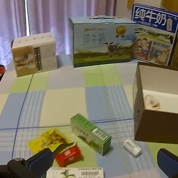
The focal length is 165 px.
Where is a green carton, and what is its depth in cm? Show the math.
Position in the image: (91, 133)
Endpoints: (70, 120), (110, 148)
Apparent size = sqrt((110 - 70)^2 + (148 - 120)^2) = 49 px
True size: about 12.4 cm
Distance = focal length * true size / apparent size = 165 * 12.4 / 49 = 41.8 cm
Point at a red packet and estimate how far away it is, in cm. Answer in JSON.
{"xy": [68, 156], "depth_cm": 36.4}
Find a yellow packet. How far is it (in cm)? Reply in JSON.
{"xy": [49, 141], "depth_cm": 39.8}
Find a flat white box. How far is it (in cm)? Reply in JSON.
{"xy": [75, 177], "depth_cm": 32.7}
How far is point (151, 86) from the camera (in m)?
0.601
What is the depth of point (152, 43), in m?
0.717
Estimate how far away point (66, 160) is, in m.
0.361
